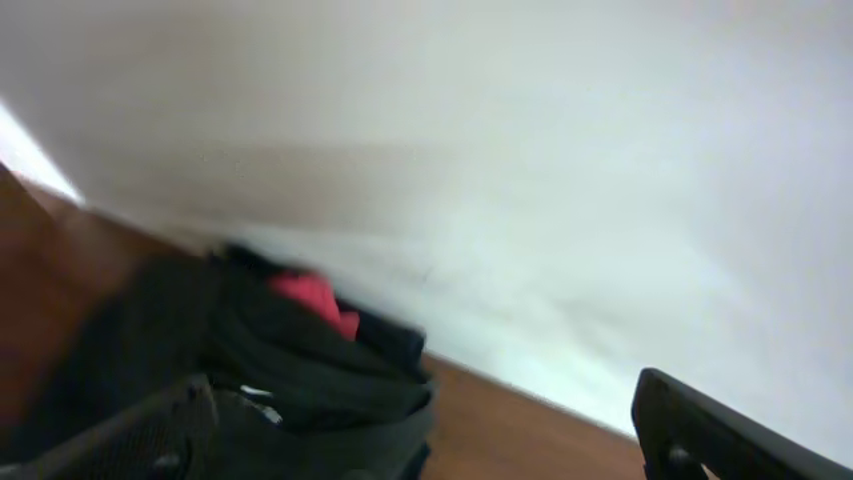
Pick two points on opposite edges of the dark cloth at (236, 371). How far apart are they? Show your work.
Real size ~ 26.1 cm
Edge pixels: (66, 358), (429, 386)
Size in pixels = sqrt((429 - 66)**2 + (386 - 358)**2) = 364 px
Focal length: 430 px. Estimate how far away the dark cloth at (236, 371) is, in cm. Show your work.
Depth = focal length * real size / size in pixels = 430 * 26.1 / 364 = 30.8 cm
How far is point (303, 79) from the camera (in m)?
0.24
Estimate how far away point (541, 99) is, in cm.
19.8
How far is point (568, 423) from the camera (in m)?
0.42
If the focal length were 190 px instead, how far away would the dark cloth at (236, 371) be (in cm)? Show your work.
Depth = focal length * real size / size in pixels = 190 * 26.1 / 364 = 13.6 cm
